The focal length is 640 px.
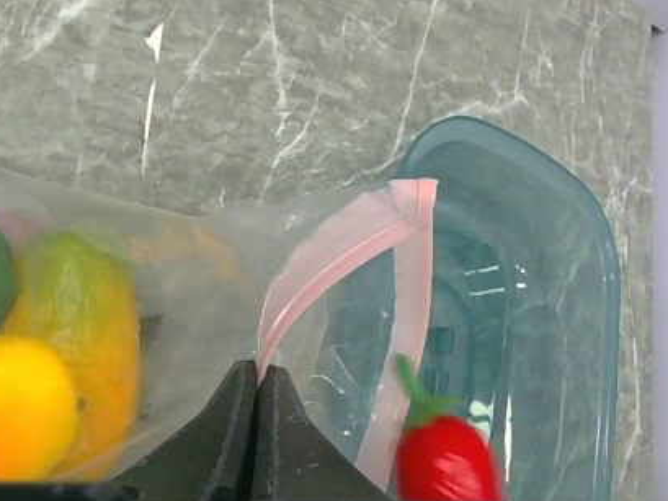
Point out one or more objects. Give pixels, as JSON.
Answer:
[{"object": "zipper", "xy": [332, 258]}]

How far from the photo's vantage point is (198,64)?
0.406 metres

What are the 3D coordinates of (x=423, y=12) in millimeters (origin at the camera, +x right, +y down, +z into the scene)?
(73, -196, 549)

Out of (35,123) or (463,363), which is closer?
(35,123)

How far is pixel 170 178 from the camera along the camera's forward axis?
382mm

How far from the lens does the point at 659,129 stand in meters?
0.820

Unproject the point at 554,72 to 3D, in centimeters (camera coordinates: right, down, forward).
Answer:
(21.7, -17.5, 66.3)

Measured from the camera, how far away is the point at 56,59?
35.0 centimetres

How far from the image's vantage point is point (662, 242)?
786 mm

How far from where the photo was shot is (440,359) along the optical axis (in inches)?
19.85

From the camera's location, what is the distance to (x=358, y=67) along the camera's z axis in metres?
0.494

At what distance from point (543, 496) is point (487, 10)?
0.440 m

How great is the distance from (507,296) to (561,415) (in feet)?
0.427

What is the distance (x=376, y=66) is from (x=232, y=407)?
432mm

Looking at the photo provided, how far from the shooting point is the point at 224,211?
402 millimetres

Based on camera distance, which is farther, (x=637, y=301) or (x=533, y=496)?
(x=637, y=301)

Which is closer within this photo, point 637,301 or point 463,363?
point 463,363

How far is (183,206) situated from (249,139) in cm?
6.9
